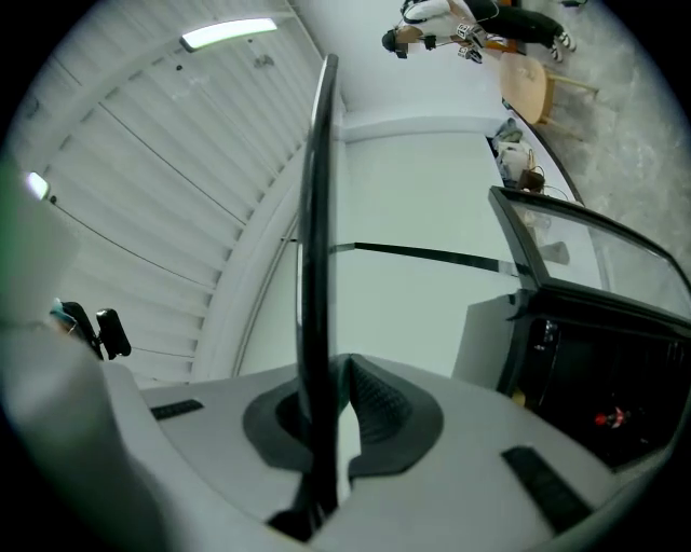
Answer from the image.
Which is the closer of the two, the point at 369,346 or the point at 409,130? Answer: point at 369,346
Nearer to camera: the point at 232,162, or the point at 388,306? Answer: point at 388,306
What distance is the point at 241,174 from the camera at? Measure in inches. Digits only. Answer: 54.5
The point at 431,307 and the point at 398,265: which is further from the camera? Answer: point at 398,265
Any idea how far the point at 431,307 is from the point at 232,162? Measure in inches. Digits only. Answer: 86.2
